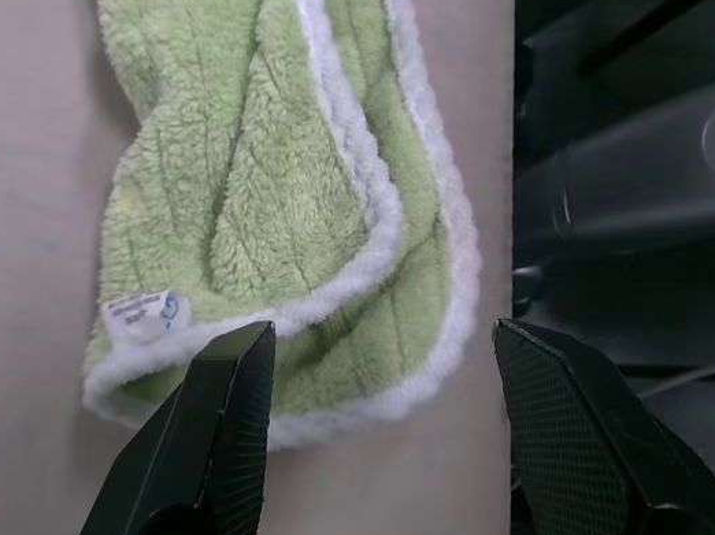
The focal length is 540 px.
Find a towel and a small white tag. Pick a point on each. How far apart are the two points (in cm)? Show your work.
Towel: pixel (288, 188), depth: about 14.1 cm
Small white tag: pixel (139, 318), depth: about 13.0 cm
Offset in the image plane: about 4.8 cm
Depth offset = 14.1 - 13.0 = 1.1 cm
Total distance = sqrt(offset in the image plane^2 + depth offset^2) = sqrt(4.8^2 + 1.1^2) = 4.9 cm
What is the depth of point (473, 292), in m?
0.154
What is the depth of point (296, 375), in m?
0.139
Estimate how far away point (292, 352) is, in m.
0.137
